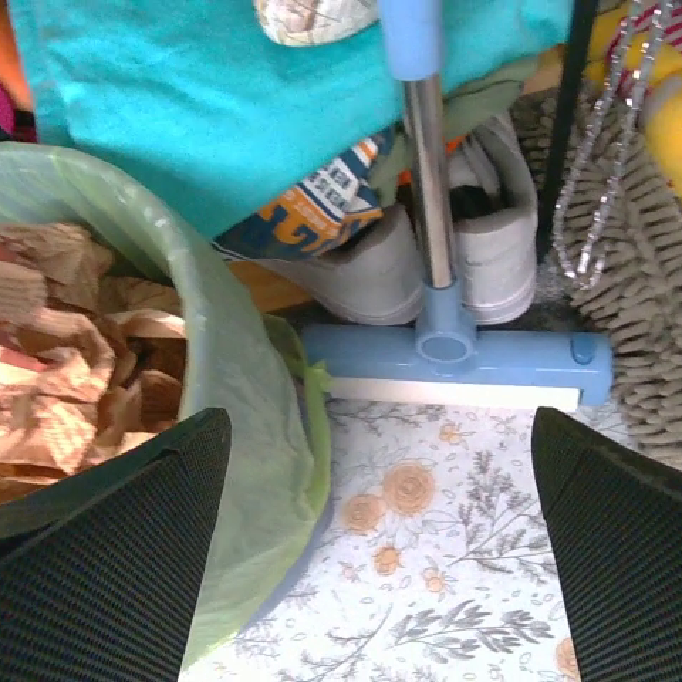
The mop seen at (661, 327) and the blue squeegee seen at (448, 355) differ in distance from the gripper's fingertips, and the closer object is the blue squeegee.
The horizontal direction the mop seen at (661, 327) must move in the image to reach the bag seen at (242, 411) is left.
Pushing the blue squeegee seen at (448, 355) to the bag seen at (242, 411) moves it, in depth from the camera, closer
